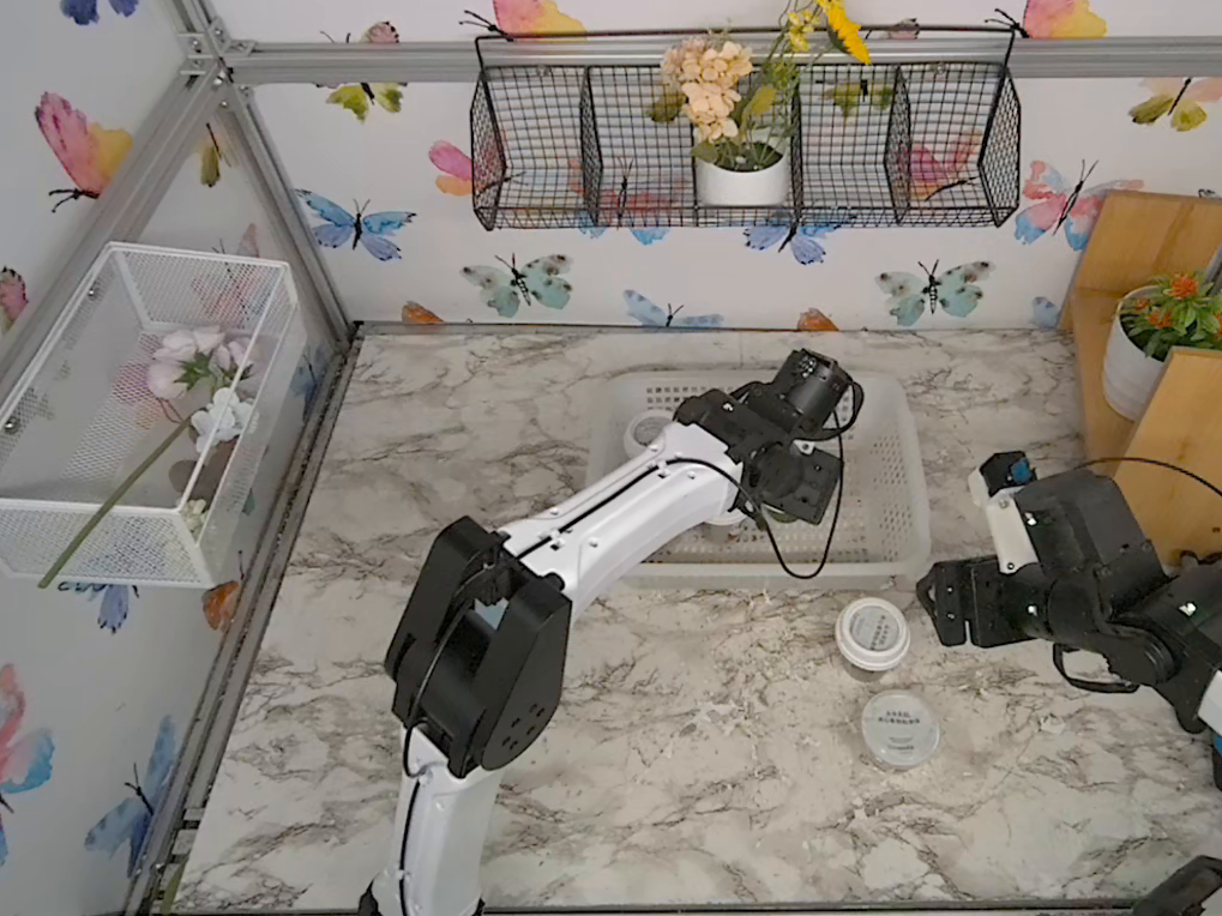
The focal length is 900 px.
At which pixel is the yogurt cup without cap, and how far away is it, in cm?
(901, 729), 83.5 cm
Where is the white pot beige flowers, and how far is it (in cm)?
(740, 157), 94.0 cm
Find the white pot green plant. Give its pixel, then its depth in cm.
(1174, 311), 91.5 cm
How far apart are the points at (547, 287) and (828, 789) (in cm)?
72.1
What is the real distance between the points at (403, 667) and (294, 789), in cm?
43.4
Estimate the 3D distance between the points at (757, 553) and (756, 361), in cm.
29.6
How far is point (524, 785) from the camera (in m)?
0.853
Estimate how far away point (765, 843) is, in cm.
82.4
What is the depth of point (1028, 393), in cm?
116.7
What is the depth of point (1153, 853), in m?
0.816
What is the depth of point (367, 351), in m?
1.215
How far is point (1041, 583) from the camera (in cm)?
66.8
